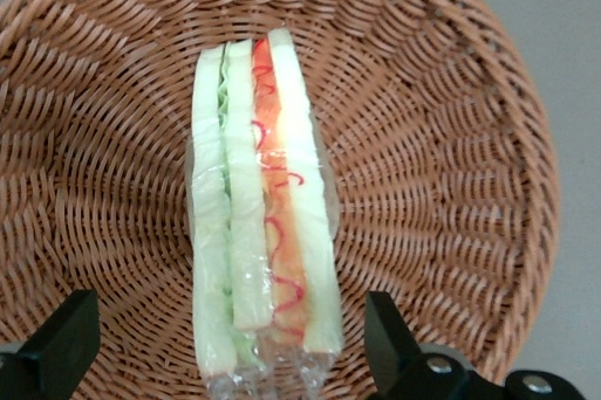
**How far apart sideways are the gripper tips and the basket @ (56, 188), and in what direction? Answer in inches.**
4.1 inches to the left

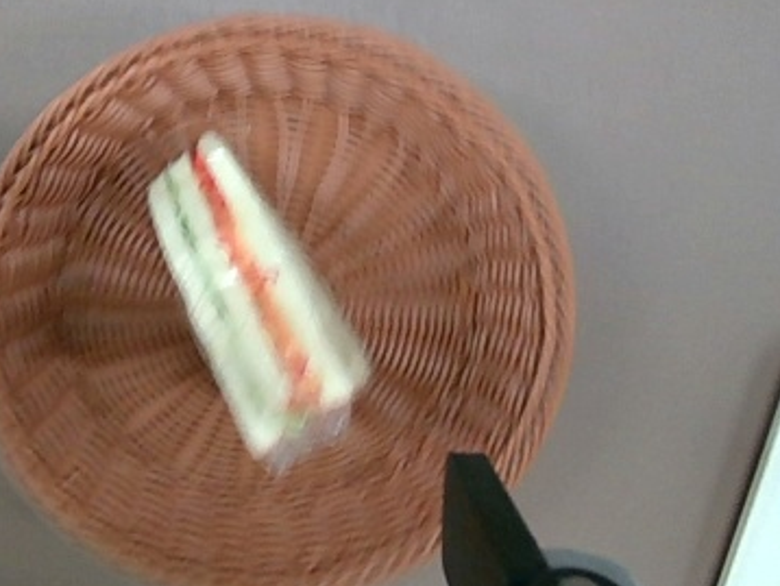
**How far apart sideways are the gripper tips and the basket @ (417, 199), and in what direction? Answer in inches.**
3.6 inches to the right

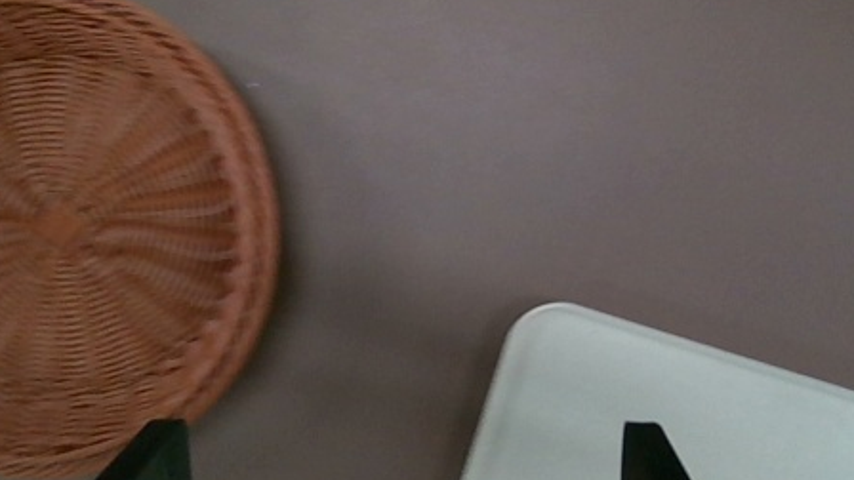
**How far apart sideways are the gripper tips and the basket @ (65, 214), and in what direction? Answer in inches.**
9.5 inches to the left

